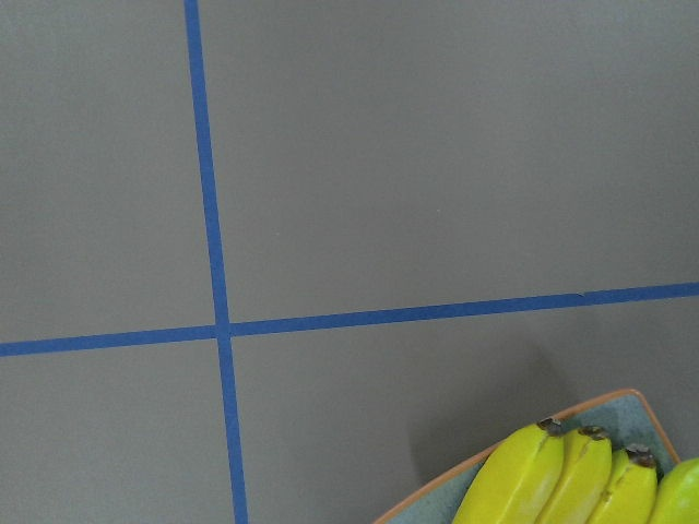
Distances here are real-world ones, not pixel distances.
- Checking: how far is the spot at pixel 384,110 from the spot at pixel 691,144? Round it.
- around 23 centimeters
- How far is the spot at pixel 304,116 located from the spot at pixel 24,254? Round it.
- around 23 centimeters
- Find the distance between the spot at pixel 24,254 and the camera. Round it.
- around 38 centimeters
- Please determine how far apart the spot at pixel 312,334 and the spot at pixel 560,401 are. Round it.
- around 19 centimeters
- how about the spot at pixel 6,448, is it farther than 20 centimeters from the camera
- yes
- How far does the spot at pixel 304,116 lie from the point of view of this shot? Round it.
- around 37 centimeters
